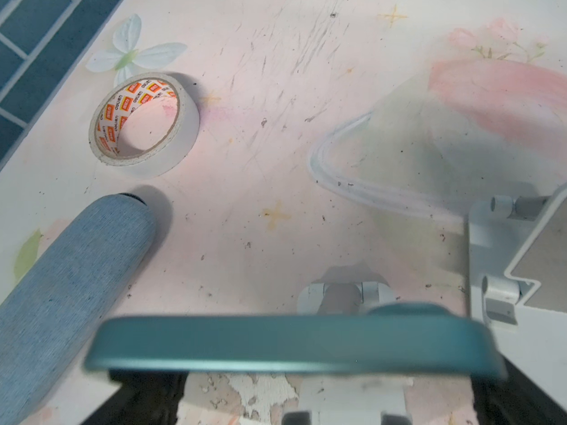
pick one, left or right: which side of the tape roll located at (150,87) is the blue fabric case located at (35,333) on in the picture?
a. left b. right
a
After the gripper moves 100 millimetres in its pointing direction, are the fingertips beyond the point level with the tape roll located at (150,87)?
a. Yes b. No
b
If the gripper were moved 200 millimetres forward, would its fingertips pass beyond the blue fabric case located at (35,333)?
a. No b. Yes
b
